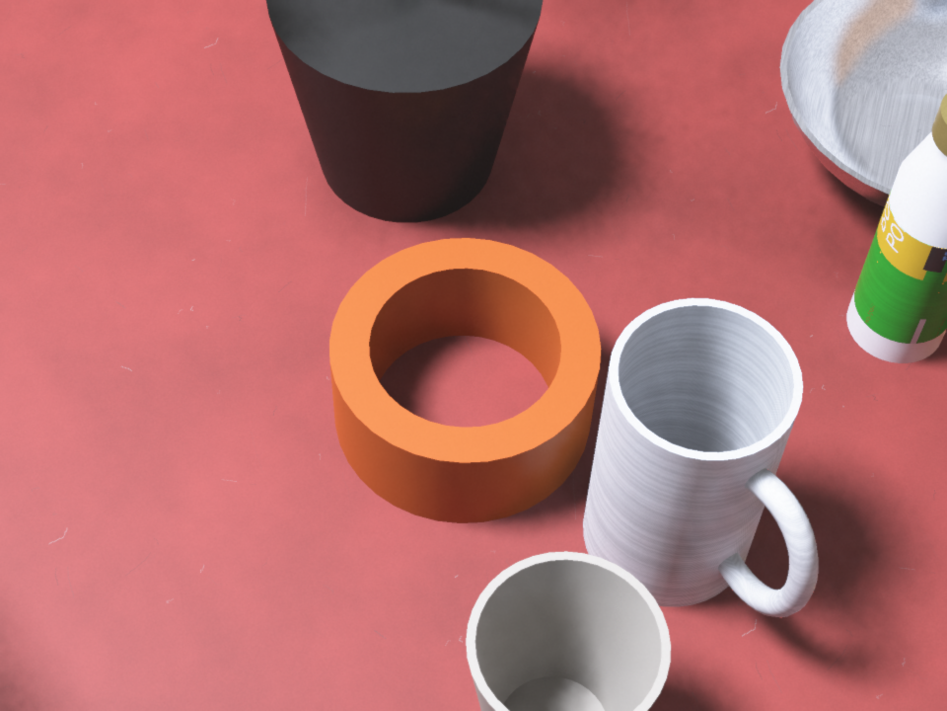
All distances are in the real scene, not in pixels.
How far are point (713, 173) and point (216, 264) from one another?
0.764ft

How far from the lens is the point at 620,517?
603 mm

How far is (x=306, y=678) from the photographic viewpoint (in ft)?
2.034

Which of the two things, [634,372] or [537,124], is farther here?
[537,124]

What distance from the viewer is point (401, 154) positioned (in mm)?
691

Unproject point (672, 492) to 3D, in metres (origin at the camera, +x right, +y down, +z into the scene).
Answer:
(0.069, 0.047, 0.569)

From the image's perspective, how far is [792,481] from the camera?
673 millimetres

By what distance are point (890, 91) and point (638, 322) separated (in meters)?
0.281

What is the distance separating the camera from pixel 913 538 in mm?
660

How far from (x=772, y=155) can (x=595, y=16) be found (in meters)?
0.120

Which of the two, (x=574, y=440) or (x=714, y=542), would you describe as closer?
(x=714, y=542)

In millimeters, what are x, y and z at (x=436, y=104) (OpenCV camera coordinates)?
(-15, -101, 659)

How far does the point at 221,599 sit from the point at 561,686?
0.136 m

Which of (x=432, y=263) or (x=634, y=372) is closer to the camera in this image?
(x=634, y=372)

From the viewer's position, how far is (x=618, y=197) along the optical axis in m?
0.755

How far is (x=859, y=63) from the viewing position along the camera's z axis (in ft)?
2.591

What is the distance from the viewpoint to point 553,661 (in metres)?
0.610

